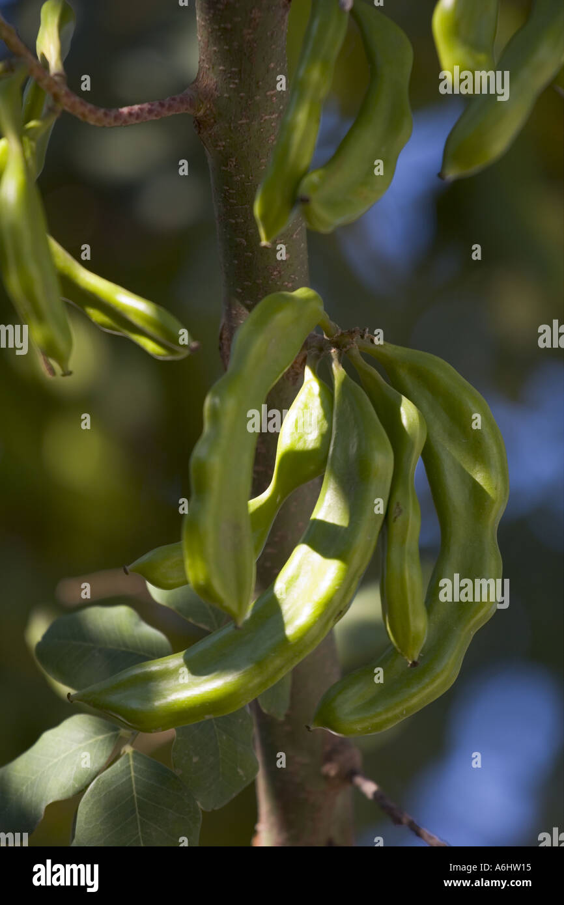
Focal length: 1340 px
Planning a pinch grasp on the twig at (393,808): how wide is it? Reply in plain English. Looks like 0.5 cm.
The leaf at (97,644) — real length? Reply in plain English. 4.7 cm end to end.
Pick the farther one: the curved pod at (460,552) or the twig at (393,808). Reply in plain English. The twig is the farther one.
